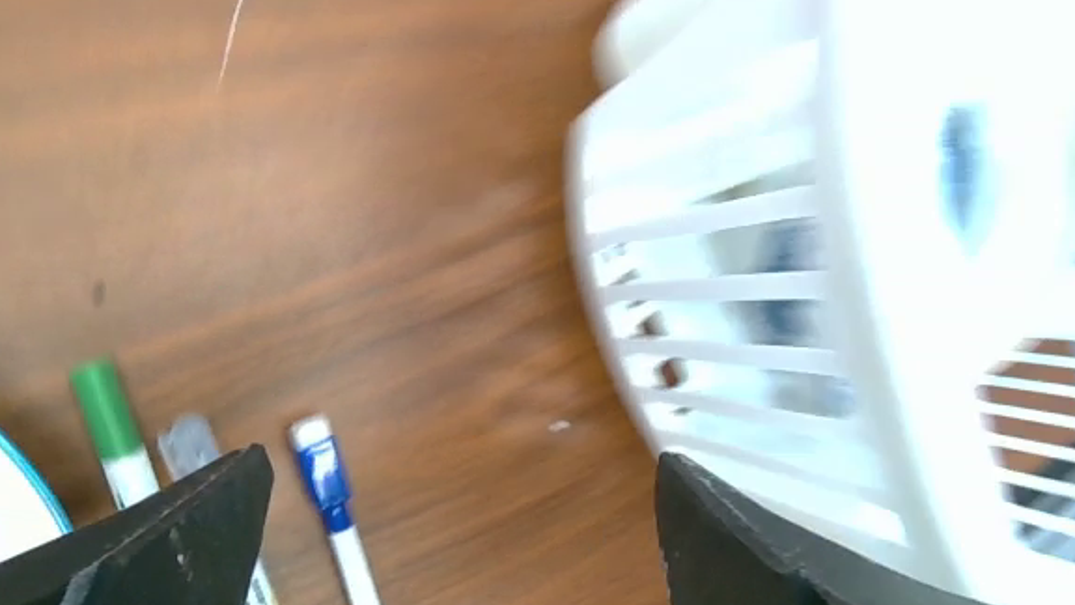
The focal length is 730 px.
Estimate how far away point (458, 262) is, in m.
0.28
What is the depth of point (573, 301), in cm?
30.9
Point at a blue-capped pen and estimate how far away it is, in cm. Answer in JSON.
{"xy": [320, 462], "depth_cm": 24.9}
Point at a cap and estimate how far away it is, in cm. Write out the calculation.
Position in the image: (116, 437)
Edges: (88, 362), (123, 457)
Size in pixels = √((123 - 88)² + (457 - 362)²) = 101 px
Physical size ≈ 3.0 cm
Distance = focal length × physical size / size in pixels = 730 × 3.0 / 101 = 21.7 cm
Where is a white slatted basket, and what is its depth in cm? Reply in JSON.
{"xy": [825, 204], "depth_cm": 16.6}
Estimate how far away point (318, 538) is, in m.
0.26
